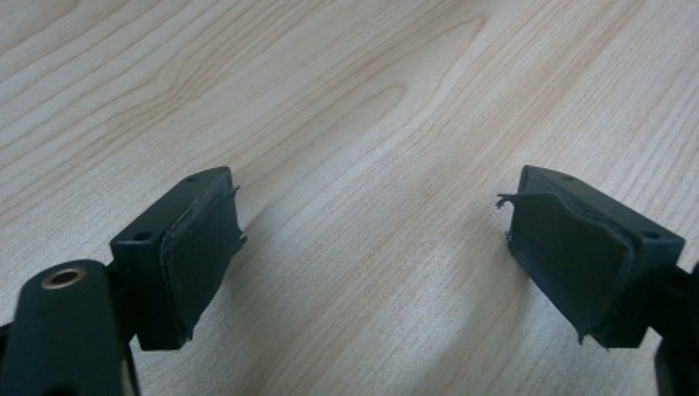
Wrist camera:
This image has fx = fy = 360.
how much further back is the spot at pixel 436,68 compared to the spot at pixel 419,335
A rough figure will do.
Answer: 3 cm
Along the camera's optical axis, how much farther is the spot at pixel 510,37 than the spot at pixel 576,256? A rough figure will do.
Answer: 6 cm
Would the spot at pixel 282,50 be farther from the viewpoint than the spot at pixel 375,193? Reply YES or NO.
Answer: YES
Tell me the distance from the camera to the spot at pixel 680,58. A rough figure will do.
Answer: 13 cm
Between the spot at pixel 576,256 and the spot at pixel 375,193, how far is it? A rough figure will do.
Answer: 6 cm
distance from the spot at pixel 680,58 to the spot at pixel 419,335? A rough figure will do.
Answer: 14 cm
